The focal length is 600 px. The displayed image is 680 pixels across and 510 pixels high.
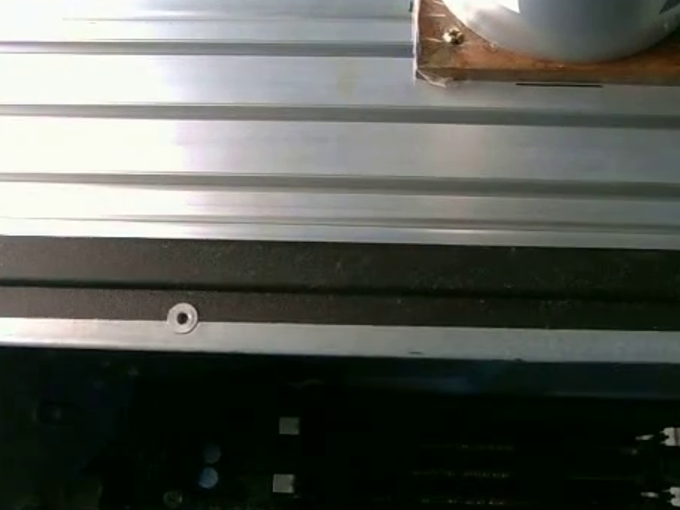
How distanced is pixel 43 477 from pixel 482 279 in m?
0.142

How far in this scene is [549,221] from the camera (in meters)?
0.278

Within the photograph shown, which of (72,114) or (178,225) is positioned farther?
(72,114)

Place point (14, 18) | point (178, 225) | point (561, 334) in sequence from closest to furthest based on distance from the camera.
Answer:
point (561, 334) → point (178, 225) → point (14, 18)

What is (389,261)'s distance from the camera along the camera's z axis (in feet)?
0.312

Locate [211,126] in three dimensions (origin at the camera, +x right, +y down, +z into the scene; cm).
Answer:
(-6.5, -6.5, 30.6)

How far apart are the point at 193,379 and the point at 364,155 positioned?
0.134 meters

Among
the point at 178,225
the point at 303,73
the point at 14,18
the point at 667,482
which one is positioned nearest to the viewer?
the point at 667,482

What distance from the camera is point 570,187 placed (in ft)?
0.926

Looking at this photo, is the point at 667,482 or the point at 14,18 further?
the point at 14,18

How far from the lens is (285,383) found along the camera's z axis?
232 mm

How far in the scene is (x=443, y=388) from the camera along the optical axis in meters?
0.231

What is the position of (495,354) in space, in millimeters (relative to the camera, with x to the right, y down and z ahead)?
(24, 15, 91)

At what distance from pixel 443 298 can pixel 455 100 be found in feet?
0.747

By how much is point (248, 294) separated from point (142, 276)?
0.69 inches

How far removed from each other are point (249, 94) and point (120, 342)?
0.235 metres

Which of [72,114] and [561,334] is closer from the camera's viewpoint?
[561,334]

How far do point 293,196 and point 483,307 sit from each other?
0.207 metres

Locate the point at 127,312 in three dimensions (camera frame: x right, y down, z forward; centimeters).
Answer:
(-3.4, 0.9, 9.8)

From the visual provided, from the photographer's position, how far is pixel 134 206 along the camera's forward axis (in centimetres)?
29.5

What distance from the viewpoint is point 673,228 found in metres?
0.272

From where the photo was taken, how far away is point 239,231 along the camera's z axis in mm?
287

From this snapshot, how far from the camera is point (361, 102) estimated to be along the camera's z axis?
30.5 centimetres
